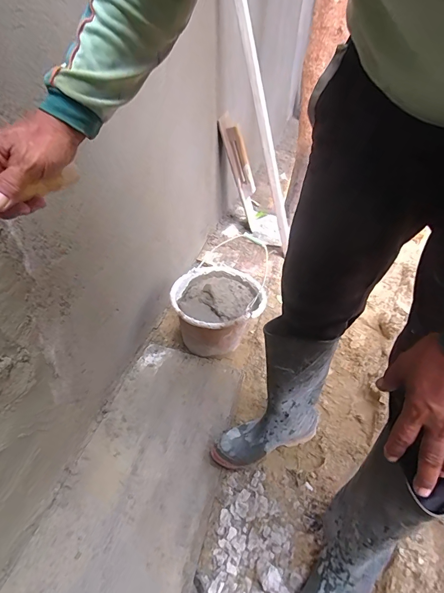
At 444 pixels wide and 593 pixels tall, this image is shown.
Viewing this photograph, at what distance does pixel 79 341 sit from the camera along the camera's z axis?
0.772 metres

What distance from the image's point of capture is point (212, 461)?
855mm

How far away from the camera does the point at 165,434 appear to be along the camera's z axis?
0.896 meters

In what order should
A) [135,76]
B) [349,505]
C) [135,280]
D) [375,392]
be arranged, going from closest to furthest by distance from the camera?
[135,76] → [349,505] → [375,392] → [135,280]

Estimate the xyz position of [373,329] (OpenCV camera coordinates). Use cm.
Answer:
(50.3, 11.0, 114.3)

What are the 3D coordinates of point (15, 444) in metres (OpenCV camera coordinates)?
(-0.369, 0.264, 0.616)

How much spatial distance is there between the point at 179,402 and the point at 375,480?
1.958 feet

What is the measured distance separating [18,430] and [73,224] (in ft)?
1.276

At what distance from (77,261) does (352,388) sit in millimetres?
817

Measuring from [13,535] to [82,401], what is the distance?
27.2cm

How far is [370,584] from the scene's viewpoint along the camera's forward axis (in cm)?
59.1

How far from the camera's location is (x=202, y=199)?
149.2 cm

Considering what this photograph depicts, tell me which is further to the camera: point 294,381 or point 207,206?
point 207,206

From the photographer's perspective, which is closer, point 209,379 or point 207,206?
point 209,379

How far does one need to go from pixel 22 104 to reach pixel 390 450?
0.668m

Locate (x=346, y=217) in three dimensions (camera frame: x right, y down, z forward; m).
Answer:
(0.203, -0.128, 0.562)

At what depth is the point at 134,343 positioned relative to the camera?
107.4 cm

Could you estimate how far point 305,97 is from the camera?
1524 mm

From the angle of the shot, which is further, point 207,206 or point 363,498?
point 207,206

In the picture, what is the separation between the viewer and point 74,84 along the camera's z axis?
36.7cm

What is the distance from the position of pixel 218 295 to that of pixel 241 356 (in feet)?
0.774

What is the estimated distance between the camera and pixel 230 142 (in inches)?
60.51

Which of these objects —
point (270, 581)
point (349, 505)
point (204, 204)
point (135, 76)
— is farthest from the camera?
point (204, 204)
